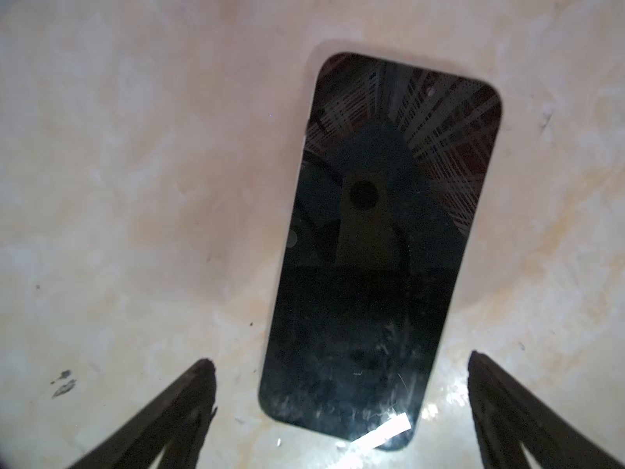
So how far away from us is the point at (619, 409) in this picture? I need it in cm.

10.1 cm.

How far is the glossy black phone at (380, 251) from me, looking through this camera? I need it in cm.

11.1 cm.

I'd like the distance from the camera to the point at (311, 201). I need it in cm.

11.4 cm.

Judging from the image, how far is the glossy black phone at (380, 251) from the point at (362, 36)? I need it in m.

0.083 m.

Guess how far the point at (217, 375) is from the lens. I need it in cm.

13.1 cm.

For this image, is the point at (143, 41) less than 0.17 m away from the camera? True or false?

True.

